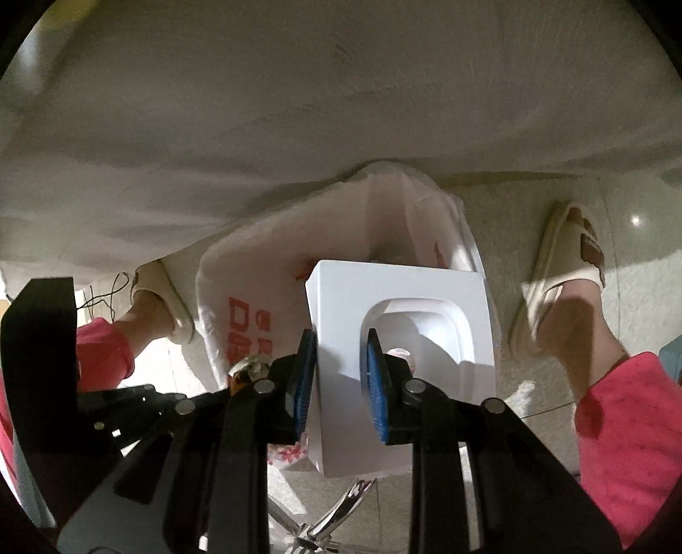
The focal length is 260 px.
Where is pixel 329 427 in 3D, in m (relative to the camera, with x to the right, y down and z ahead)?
(-0.005, 0.063, 0.095)

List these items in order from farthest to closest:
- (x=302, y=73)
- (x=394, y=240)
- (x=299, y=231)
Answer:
(x=394, y=240) → (x=299, y=231) → (x=302, y=73)

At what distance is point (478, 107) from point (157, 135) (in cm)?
12.6

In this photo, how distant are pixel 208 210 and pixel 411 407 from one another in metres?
0.188

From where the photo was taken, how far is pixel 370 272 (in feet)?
0.413

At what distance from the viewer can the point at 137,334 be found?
0.371m

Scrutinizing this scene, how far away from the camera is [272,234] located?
216mm

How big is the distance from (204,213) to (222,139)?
110mm

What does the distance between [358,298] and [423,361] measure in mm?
56

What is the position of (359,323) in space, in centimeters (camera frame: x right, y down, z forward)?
(0.8, 2.2, 11.5)

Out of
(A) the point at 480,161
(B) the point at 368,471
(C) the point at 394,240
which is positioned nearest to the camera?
(B) the point at 368,471

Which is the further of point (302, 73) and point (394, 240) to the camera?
point (394, 240)

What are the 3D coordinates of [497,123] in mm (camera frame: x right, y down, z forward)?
(74, -72, 94)

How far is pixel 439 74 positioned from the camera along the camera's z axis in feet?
0.202

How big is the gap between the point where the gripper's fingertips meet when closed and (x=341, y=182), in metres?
0.113

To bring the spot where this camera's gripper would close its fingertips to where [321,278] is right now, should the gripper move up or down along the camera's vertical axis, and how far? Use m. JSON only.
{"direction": "up", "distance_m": 0.034}

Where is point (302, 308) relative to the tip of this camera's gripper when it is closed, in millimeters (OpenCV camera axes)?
(-53, 9, 220)

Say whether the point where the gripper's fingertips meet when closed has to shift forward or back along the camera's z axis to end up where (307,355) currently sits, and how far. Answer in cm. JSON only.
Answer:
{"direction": "back", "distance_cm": 3.1}

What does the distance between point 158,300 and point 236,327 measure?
370 mm

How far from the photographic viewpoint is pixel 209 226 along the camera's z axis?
220 millimetres

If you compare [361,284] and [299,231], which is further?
[299,231]

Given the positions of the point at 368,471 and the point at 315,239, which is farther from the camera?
the point at 315,239

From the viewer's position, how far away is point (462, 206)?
0.548 ft

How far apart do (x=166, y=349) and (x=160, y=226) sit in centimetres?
52.0

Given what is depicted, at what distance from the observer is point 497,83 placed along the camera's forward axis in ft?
0.198

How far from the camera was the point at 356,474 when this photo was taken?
0.089 meters

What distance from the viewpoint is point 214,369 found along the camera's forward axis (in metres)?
0.208
